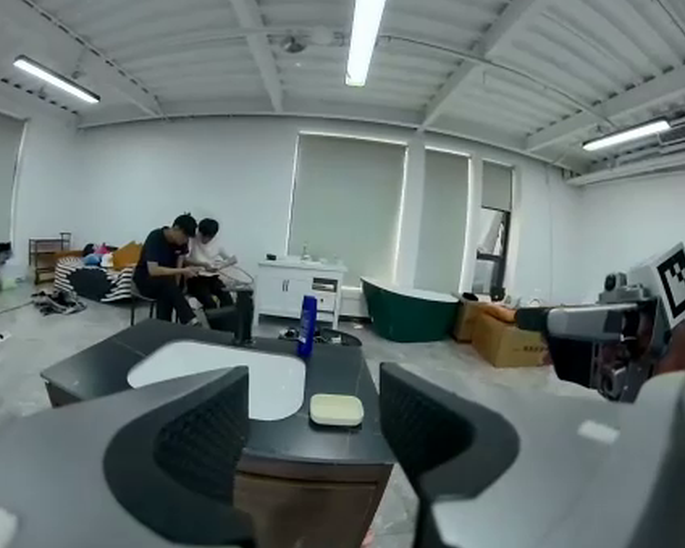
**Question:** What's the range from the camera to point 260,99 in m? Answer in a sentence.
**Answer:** Along the camera's viewing axis, point 260,99 is 2.73 meters out.

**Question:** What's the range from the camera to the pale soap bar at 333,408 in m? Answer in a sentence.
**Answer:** Along the camera's viewing axis, the pale soap bar at 333,408 is 0.50 meters out.

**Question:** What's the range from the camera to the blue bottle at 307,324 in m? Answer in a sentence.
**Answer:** Along the camera's viewing axis, the blue bottle at 307,324 is 0.75 meters out.

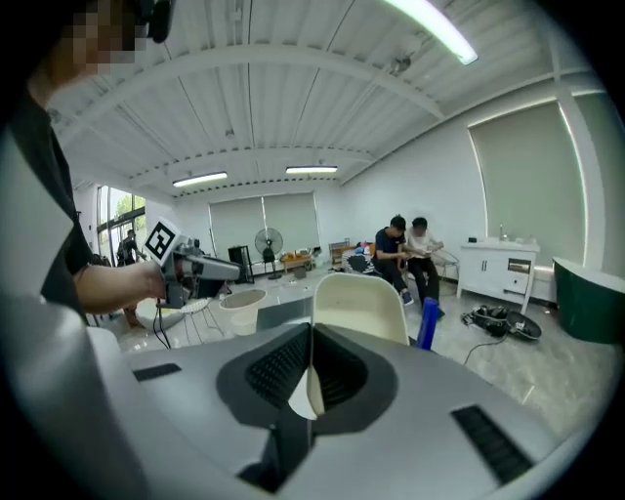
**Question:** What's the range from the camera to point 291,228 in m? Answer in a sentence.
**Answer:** Along the camera's viewing axis, point 291,228 is 4.96 meters out.

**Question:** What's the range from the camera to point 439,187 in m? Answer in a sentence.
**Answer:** Along the camera's viewing axis, point 439,187 is 2.10 meters out.

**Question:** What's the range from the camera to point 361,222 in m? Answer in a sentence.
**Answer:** Along the camera's viewing axis, point 361,222 is 4.57 meters out.

